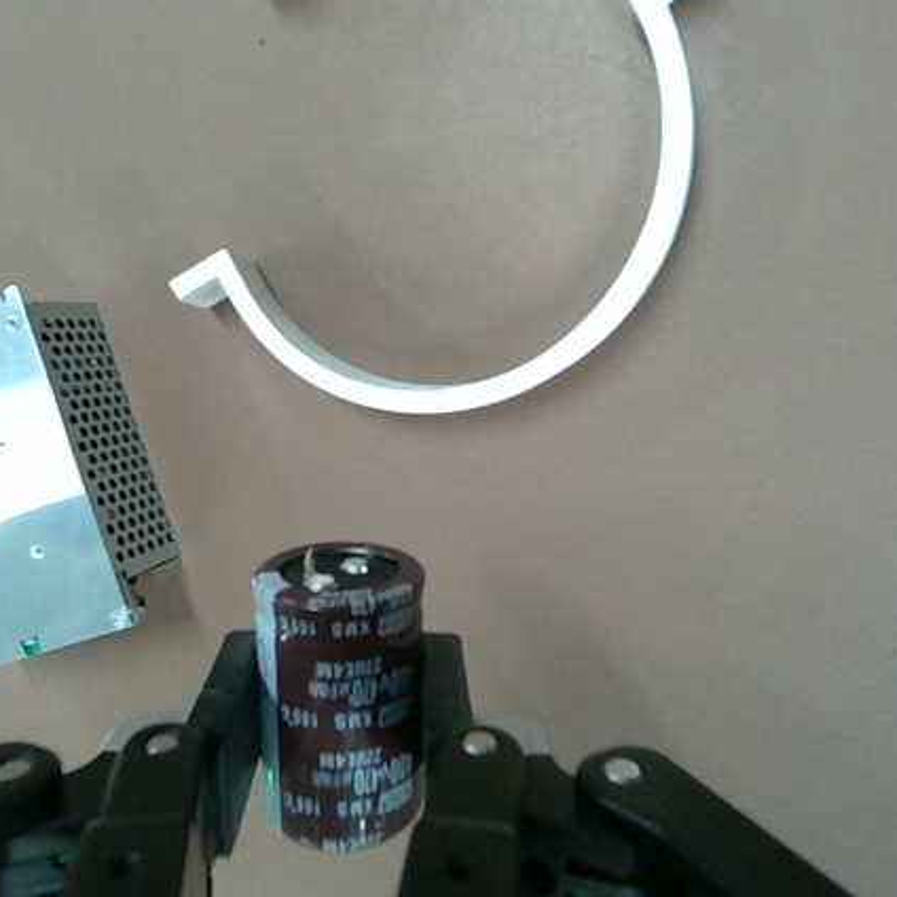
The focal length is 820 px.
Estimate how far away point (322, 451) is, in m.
0.299
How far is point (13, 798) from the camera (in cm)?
10.4
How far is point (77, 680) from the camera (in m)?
0.350
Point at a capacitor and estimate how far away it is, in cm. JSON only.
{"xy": [337, 694], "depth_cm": 13.4}
